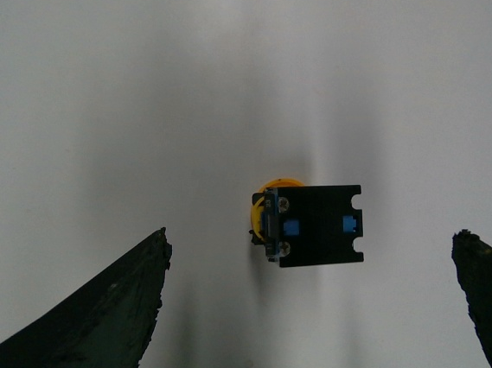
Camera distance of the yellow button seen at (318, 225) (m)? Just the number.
0.123

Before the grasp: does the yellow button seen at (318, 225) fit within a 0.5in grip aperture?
nope

